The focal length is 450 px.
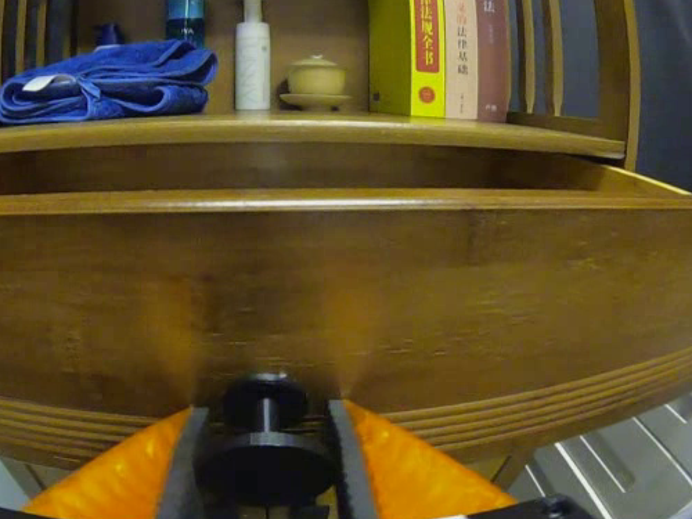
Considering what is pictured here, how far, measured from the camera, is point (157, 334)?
133 mm

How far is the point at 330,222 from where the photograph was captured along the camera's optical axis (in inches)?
5.01

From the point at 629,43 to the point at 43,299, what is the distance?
0.398 meters

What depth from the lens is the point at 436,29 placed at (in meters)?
0.415

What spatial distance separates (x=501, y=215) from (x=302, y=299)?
6.9 centimetres

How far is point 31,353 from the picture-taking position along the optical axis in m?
0.129

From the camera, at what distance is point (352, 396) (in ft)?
0.514

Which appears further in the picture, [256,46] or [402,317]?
[256,46]

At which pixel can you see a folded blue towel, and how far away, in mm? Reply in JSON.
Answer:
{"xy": [105, 82], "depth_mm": 297}

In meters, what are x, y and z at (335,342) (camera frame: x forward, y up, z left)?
(0.145, -0.031, 0.003)

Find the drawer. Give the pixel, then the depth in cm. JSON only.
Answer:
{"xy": [258, 299], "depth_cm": 13.4}

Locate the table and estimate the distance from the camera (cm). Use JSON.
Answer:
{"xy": [271, 133], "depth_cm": 24.6}

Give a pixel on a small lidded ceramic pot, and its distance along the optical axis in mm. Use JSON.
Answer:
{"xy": [316, 80], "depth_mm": 504}

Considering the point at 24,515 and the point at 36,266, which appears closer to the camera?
the point at 24,515

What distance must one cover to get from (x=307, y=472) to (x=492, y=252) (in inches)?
3.71

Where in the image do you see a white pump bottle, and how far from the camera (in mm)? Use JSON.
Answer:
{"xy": [252, 50], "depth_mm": 516}

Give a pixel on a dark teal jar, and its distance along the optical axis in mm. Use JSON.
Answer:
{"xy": [186, 15], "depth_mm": 474}

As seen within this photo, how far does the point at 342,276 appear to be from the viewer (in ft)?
0.444

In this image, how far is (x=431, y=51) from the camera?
16.60 inches

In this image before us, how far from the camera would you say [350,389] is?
0.155 meters

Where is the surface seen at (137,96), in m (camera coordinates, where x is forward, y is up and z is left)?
(0.317, 0.152, 0.165)

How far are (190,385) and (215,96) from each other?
540 millimetres

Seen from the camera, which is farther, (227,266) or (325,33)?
(325,33)
